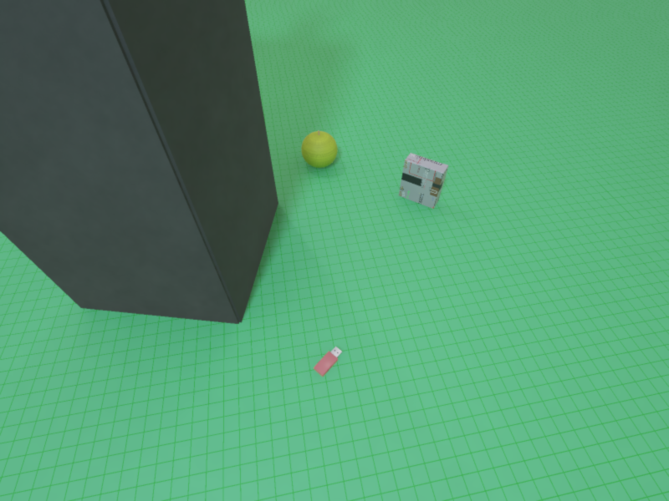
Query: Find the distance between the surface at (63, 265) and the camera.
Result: 18.8 in.
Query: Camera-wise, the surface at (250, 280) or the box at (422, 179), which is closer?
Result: The surface at (250, 280).
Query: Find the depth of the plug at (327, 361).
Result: 19.9 in.
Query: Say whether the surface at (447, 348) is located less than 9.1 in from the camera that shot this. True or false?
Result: False.
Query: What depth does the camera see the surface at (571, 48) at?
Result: 46.7 in.
